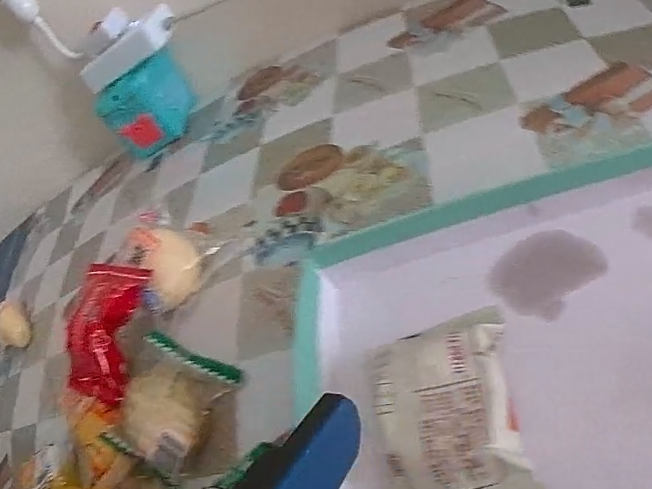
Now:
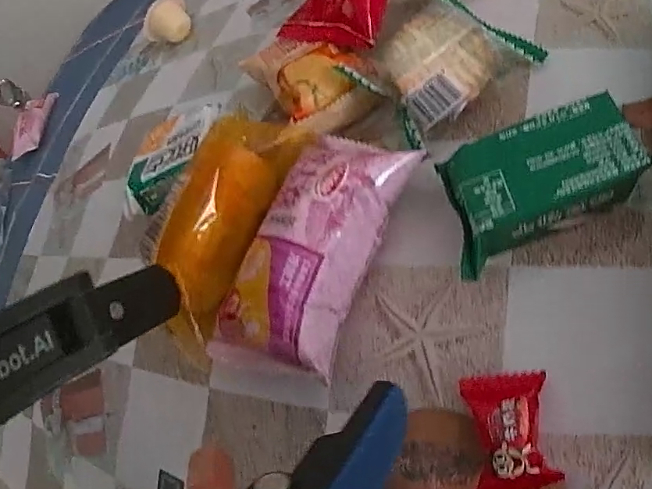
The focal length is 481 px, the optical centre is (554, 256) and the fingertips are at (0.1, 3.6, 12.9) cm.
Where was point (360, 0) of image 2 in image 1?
[97, 363]
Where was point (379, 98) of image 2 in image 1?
[136, 458]
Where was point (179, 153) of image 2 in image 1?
out of view
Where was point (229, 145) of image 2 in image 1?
out of view
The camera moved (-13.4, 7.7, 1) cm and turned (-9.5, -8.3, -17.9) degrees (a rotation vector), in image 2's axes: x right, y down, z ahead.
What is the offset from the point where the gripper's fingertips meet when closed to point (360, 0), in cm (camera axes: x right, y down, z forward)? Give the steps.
Same point in image 1: (97, 363)
Lens distortion: too large to triangulate
Depth ≈ 19.6 cm
Right of the camera ≈ -9.4 cm
Down from the camera ≈ -12.5 cm
Offset = (right, down, depth) - fingertips = (-9.4, -12.5, 19.6) - (0.1, 3.6, 12.9) = (-9.5, -16.1, 6.7) cm
Is that point where the fingertips would close? no
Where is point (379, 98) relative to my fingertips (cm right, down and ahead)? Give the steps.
Same point in image 1: (136, 458)
Lens distortion: too large to triangulate
Depth ≈ 21.8 cm
Right of the camera ≈ -8.7 cm
Down from the camera ≈ -7.9 cm
Offset = (right, down, depth) - fingertips = (-8.7, -7.9, 21.8) - (0.1, 3.6, 12.9) = (-8.8, -11.5, 8.9) cm
Is that point where the fingertips would close? no
